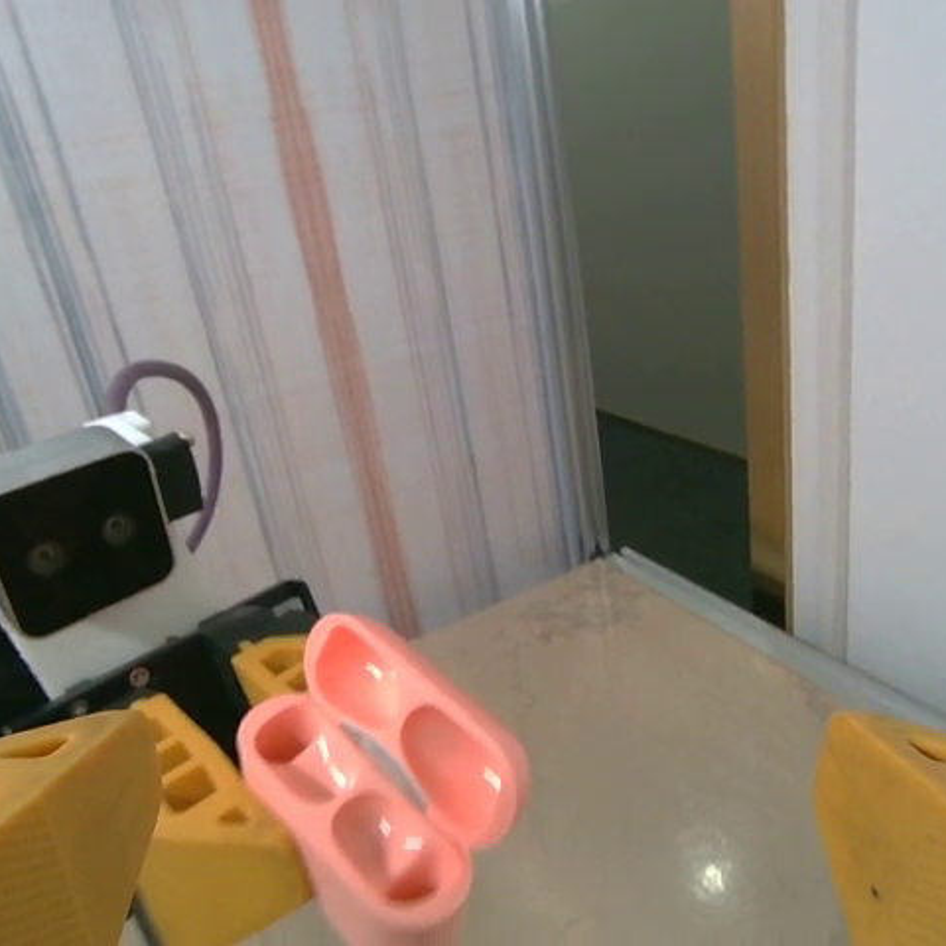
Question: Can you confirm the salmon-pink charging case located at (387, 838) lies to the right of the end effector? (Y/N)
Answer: N

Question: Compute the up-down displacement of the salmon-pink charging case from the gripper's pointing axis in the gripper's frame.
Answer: 5.2 cm down

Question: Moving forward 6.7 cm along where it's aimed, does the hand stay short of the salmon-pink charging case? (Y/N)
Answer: N

